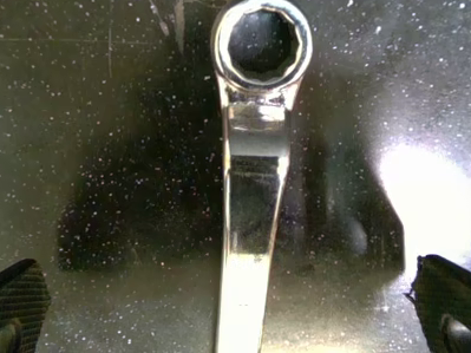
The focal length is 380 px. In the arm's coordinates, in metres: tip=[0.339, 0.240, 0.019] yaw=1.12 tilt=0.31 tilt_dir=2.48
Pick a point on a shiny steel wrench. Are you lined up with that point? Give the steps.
Shiny steel wrench: pixel (250, 200)
Going straight down, the gripper lands at: (221, 282)
Error right in the picture ≈ 0.007 m
Error up in the picture ≈ 0.022 m
Picture right, in the arm's axes = (cos(yaw), sin(yaw)) = (cos(1.12), sin(1.12)) = (0.436, 0.900)
Picture up, in the arm's axes = (-sin(yaw), cos(yaw)) = (-0.900, 0.436)
Move = error right × picture right + error up × picture up = 0.007 × (0.436, 0.900) + 0.022 × (-0.900, 0.436) = (-0.017, 0.016) m
Goal = tip + move = (0.339, 0.240) + (-0.017, 0.016) = (0.322, 0.256) m
Length of the move = √((-0.017)² + 0.016²) = 0.023 m
Lined up (within 0.02 m)? 0.023 ≥ 0.02, so no
